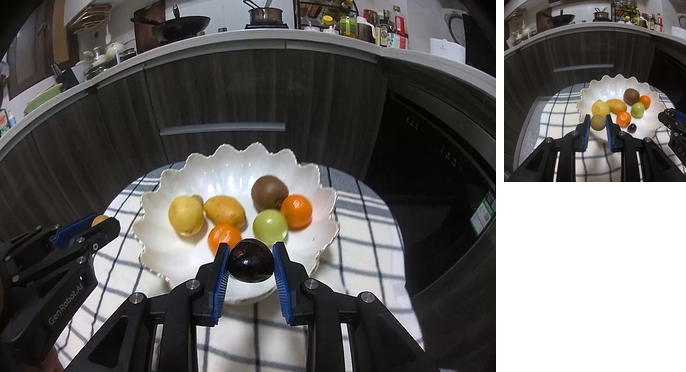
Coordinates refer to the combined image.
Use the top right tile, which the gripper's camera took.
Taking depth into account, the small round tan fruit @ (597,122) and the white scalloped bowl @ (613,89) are 26.5 cm apart.
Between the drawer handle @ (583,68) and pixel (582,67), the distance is 0.9 cm.
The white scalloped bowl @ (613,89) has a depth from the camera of 36.0 cm.
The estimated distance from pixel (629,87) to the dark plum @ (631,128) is 18.9 cm.
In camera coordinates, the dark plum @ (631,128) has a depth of 21.5 cm.
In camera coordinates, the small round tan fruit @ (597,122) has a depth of 11.0 cm.
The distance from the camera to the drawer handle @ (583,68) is 77.7 cm.
